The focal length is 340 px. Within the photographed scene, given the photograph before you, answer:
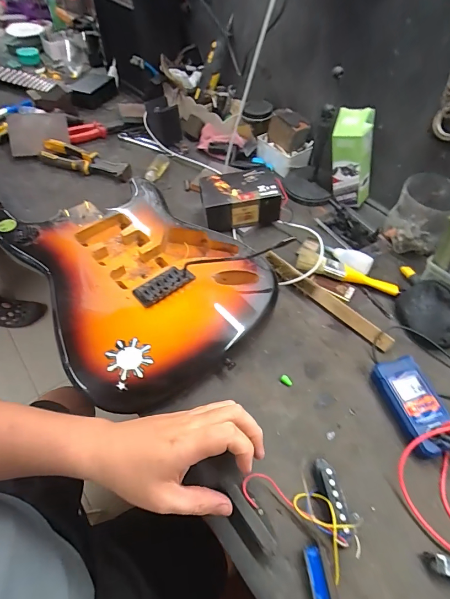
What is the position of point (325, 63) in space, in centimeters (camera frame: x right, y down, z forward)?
(20.1, -47.2, 67.5)

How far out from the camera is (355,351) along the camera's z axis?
0.477 meters

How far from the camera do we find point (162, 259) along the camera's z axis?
21.28 inches

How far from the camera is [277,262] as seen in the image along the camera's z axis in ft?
1.797

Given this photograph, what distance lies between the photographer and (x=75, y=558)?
0.422m

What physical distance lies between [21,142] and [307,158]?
23.89 inches

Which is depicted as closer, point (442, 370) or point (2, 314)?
point (442, 370)

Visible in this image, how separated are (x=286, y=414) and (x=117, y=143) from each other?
70.2 centimetres

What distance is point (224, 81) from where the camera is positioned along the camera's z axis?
0.819 m

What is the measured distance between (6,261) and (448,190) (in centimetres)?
142.0

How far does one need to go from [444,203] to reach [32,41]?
1.279 meters

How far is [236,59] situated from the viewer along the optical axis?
0.763 m

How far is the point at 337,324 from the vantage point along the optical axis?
0.506 m

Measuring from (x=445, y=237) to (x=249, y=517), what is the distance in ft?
1.522

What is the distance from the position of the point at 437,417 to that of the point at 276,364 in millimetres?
196

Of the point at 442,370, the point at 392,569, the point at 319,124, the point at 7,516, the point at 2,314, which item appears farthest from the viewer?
the point at 2,314

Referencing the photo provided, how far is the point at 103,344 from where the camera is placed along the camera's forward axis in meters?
0.419

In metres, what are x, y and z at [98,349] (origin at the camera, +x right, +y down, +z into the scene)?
(-0.156, 0.061, 0.415)

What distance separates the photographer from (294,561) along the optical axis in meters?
0.331

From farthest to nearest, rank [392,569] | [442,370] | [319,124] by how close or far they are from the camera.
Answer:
[319,124]
[442,370]
[392,569]

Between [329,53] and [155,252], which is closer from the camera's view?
[155,252]

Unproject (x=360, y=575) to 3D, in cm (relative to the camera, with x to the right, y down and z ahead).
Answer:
(13.0, 26.6, 32.5)

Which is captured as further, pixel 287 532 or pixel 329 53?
pixel 329 53
